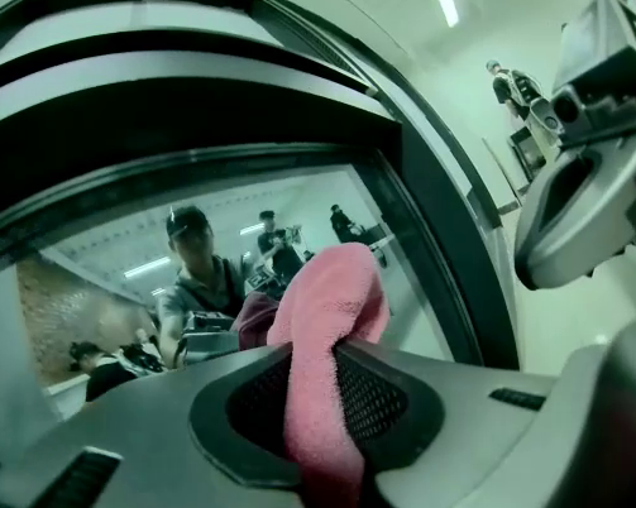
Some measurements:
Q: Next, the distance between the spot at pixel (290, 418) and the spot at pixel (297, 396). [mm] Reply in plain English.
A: Taking depth into account, the spot at pixel (290, 418) and the spot at pixel (297, 396) are 15 millimeters apart.
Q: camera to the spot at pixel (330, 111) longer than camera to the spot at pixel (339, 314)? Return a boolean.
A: True
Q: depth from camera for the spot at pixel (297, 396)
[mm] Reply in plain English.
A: The spot at pixel (297, 396) sits 82 millimeters from the camera.
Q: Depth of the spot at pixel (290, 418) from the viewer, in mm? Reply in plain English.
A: The estimated depth of the spot at pixel (290, 418) from the camera is 79 millimeters.
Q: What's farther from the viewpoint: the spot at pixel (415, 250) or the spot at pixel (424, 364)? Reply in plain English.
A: Given the spot at pixel (415, 250) and the spot at pixel (424, 364), the farther one from the lens is the spot at pixel (415, 250).
